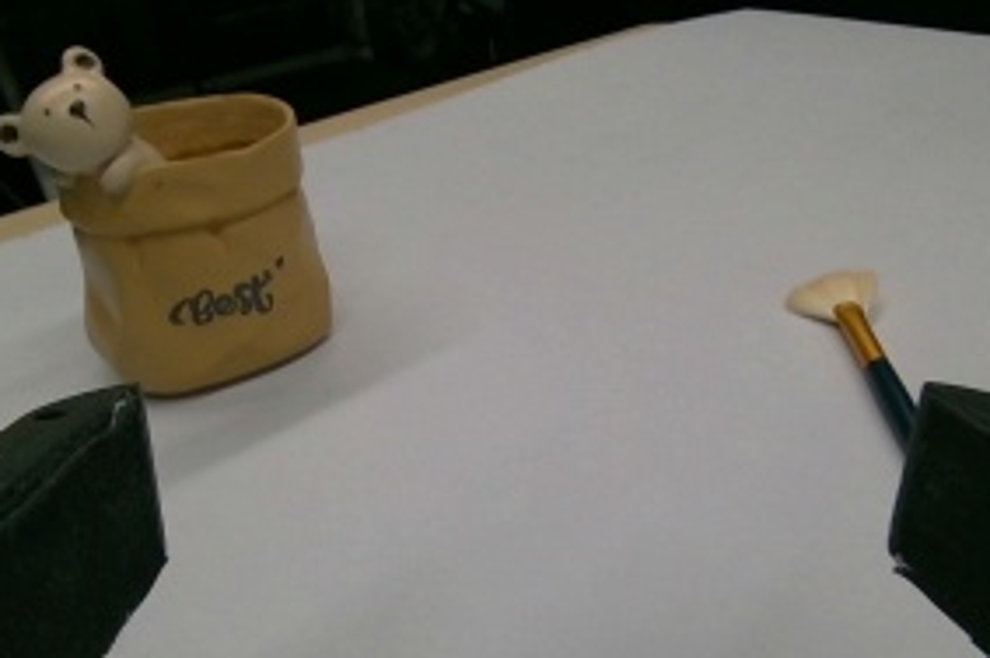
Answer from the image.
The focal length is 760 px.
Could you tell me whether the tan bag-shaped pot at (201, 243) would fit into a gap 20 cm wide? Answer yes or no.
yes
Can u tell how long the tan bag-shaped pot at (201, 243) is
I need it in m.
approximately 0.102 m
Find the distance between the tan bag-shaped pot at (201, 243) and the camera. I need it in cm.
approximately 22.5 cm
